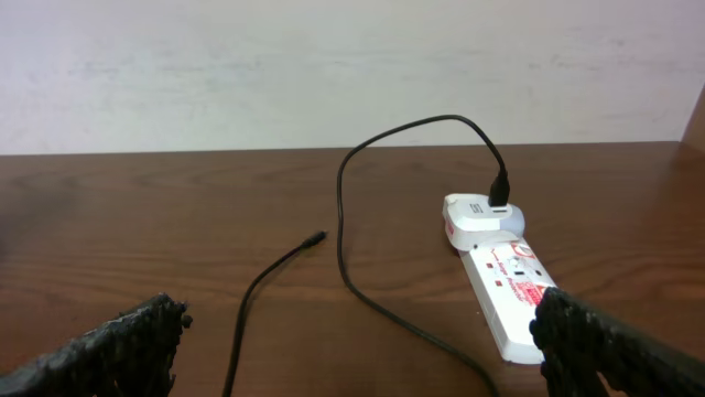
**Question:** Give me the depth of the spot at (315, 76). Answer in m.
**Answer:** Approximately 0.563m.

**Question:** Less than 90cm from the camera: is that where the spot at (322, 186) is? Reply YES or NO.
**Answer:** YES

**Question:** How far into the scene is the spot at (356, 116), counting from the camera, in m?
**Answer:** 0.596m or so.

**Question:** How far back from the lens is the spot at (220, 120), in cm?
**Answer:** That's 59.8cm.

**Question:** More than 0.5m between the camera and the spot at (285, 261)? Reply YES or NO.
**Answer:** NO

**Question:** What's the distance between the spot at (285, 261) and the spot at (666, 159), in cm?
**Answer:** 59.5cm or so.

